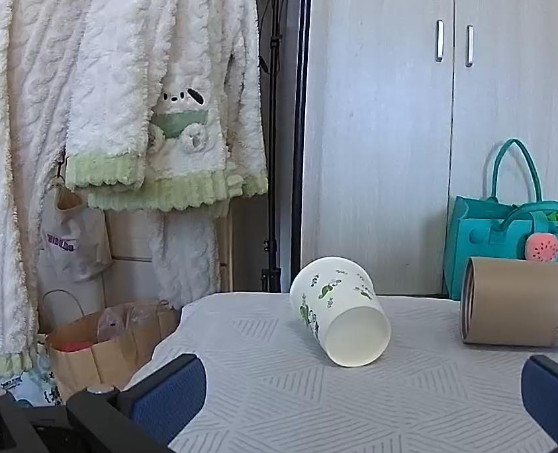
[request] nearer the camera? the tabletop located at (352, 430) or the white cup located at (341, 311)
Reply in plain English.
[reply] Should be the tabletop.
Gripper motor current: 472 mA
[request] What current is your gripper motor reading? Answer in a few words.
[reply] It reads 472 mA.
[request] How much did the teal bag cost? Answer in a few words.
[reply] I can't tell from the photo.
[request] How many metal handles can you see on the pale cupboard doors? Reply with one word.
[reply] Two
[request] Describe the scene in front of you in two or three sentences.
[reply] A white cup with a green printed design lies on its side on a pale patterned cloth, with a brown cylindrical object to its right. Behind them are pale cupboard doors and a teal bag. On the left, fluffy white clothes with green trim hang above a brown paper bag.
